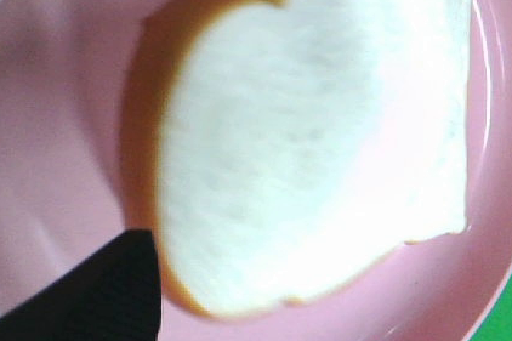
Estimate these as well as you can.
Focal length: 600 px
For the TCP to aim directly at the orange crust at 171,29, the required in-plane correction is 4.6cm to the left and 3.5cm up.
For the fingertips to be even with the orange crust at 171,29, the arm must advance 6.0cm.
